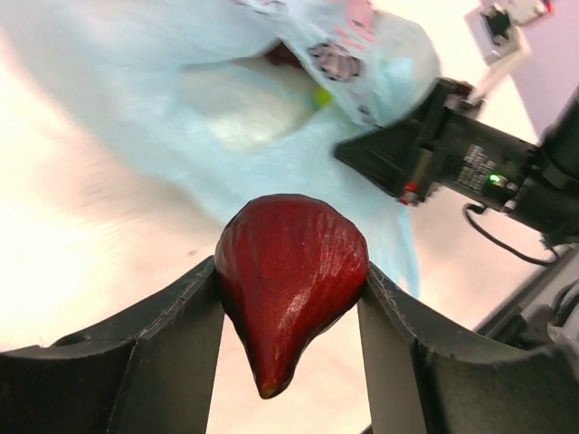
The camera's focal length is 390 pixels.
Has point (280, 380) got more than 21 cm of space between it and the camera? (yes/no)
no
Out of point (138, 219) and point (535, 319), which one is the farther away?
Between point (138, 219) and point (535, 319), the more distant from the lens is point (535, 319).
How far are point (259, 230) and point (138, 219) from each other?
The distance from point (259, 230) to point (138, 219) is 21.7 cm.
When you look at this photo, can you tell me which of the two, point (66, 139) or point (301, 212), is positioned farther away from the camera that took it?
As for point (66, 139) and point (301, 212), the farther away is point (66, 139).
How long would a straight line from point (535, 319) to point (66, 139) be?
Point (535, 319) and point (66, 139) sit about 57.2 cm from each other.
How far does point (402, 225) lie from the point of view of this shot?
The estimated depth of point (402, 225) from the camera is 43.2 cm.
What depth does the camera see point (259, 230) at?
In camera coordinates, point (259, 230) has a depth of 12.5 cm.
